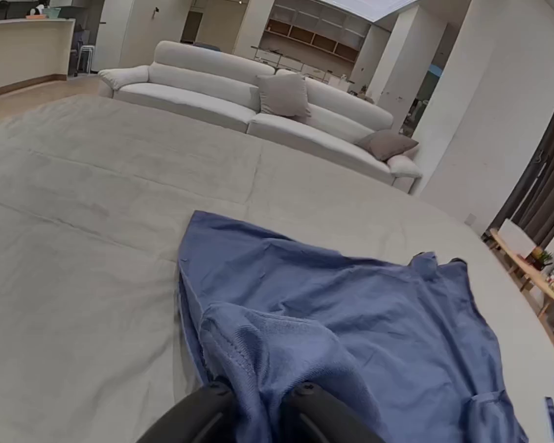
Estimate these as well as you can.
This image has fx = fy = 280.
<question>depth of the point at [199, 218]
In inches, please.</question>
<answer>18.5 inches.</answer>
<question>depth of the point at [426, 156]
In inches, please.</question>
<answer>77.4 inches.</answer>
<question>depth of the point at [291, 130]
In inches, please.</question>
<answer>77.3 inches.</answer>
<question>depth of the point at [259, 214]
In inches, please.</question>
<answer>22.0 inches.</answer>
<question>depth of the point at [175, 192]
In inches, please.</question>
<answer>20.8 inches.</answer>
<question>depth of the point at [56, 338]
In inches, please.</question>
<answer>8.6 inches.</answer>
